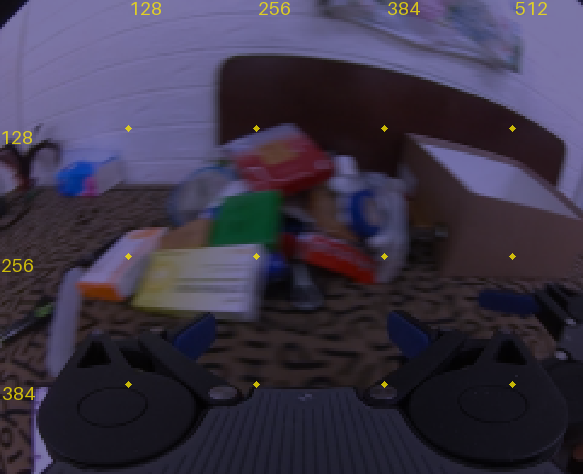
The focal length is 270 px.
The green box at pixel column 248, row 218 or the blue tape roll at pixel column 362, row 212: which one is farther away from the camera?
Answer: blue tape roll
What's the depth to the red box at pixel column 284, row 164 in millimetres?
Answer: 320
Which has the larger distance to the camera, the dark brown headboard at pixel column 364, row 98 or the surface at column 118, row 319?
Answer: dark brown headboard at pixel column 364, row 98
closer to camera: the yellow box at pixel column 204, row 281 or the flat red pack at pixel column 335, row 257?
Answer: yellow box
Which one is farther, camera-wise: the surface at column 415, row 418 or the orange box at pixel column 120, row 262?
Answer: orange box at pixel column 120, row 262
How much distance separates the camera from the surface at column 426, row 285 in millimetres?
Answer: 296
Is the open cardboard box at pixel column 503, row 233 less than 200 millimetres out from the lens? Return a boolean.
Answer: false
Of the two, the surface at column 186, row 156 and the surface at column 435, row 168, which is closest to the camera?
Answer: surface at column 435, row 168
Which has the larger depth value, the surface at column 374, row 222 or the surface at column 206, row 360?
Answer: surface at column 374, row 222
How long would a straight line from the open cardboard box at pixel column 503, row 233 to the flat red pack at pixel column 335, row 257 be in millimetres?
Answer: 215
